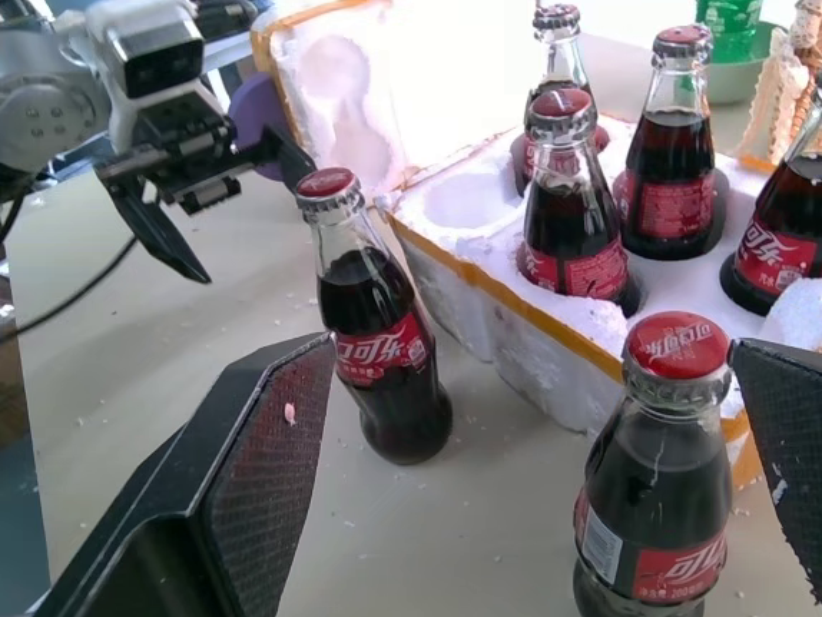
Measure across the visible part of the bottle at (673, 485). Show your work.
Actual size: about 4.6 cm
Edge pixels: (586, 478), (731, 491)
Size in pixels = sqrt((731 - 586)^2 + (491 - 478)^2) = 146 px
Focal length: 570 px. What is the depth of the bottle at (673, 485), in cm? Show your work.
Distance = focal length * actual size / size in pixels = 570 * 4.6 / 146 = 18.0 cm
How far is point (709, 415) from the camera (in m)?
0.160
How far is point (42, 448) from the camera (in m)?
0.406
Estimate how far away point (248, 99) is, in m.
0.468
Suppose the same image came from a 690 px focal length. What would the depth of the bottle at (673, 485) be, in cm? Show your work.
Distance = focal length * actual size / size in pixels = 690 * 4.6 / 146 = 21.7 cm
